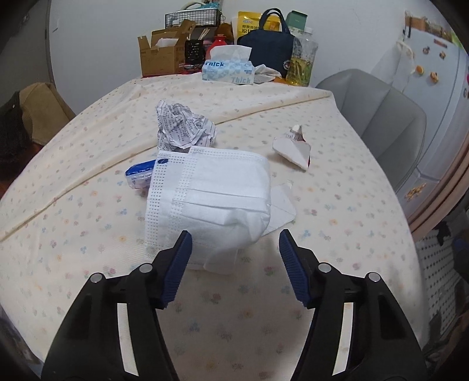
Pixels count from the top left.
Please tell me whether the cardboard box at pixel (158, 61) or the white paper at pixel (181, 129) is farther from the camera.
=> cardboard box
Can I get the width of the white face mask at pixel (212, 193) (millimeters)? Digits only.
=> 85
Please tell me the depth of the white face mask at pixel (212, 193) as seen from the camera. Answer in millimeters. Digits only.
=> 121
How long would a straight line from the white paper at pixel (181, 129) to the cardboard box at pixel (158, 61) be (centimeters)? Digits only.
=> 50.7
